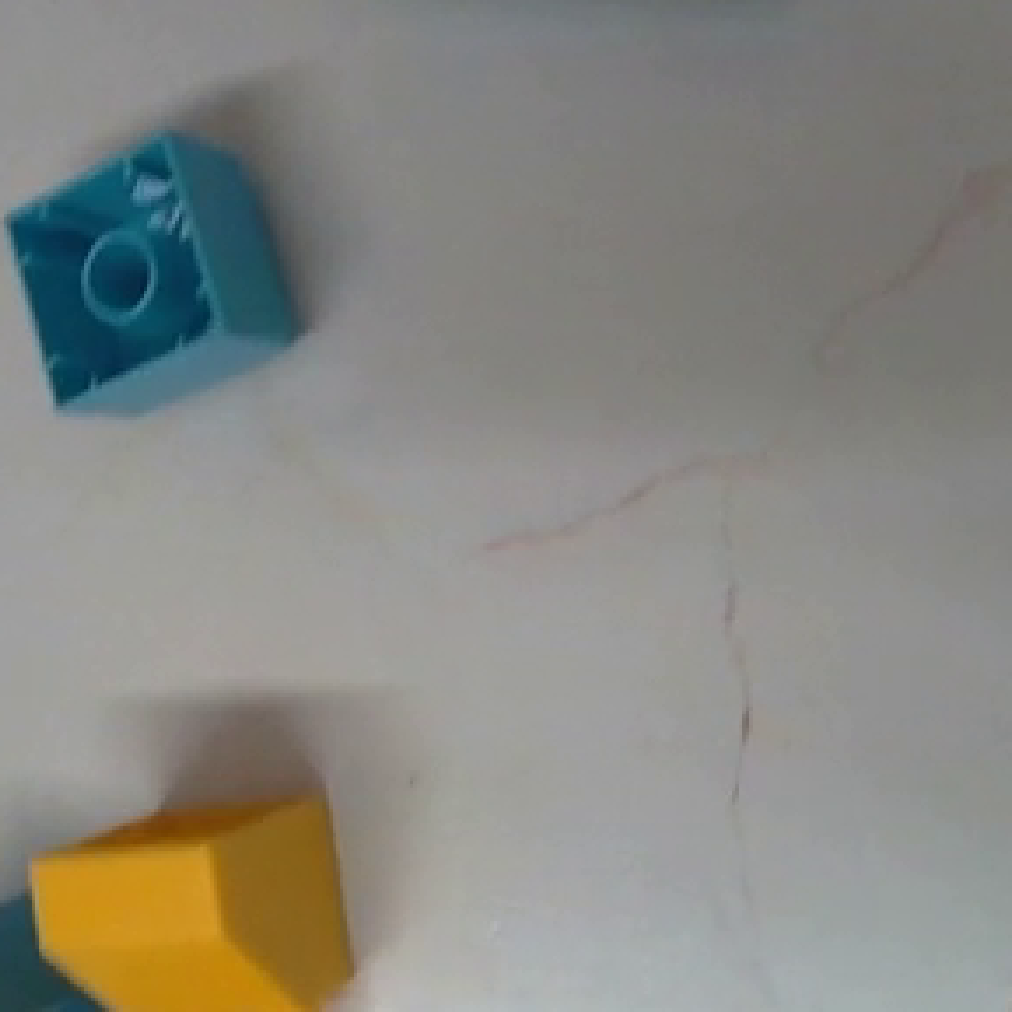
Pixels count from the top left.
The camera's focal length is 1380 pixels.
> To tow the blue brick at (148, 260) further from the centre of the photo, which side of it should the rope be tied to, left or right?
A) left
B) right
A
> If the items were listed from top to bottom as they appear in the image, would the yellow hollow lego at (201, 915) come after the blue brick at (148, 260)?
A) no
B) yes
B
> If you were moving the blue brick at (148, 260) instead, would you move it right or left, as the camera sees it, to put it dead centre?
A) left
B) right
B
